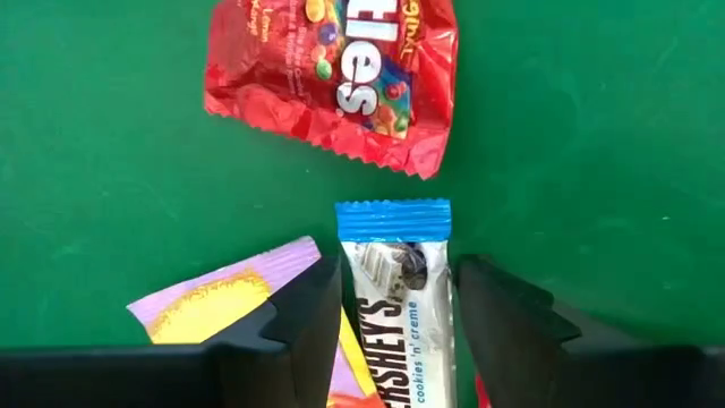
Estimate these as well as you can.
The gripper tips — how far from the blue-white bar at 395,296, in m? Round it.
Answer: 0.01
